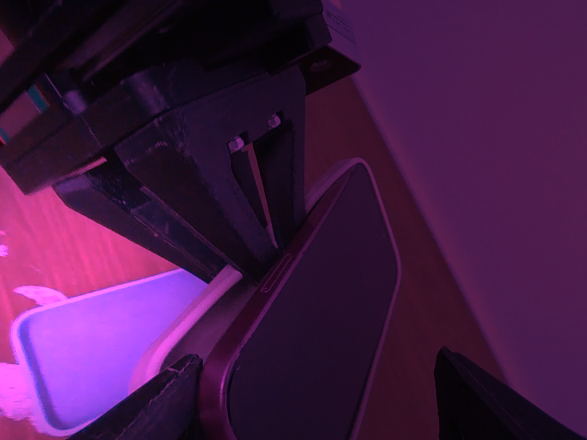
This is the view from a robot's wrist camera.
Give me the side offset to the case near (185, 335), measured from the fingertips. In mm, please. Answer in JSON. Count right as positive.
{"right_mm": -34}
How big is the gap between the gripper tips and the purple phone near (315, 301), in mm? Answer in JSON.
{"estimate_mm": 31}
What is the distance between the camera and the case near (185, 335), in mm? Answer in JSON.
{"estimate_mm": 95}
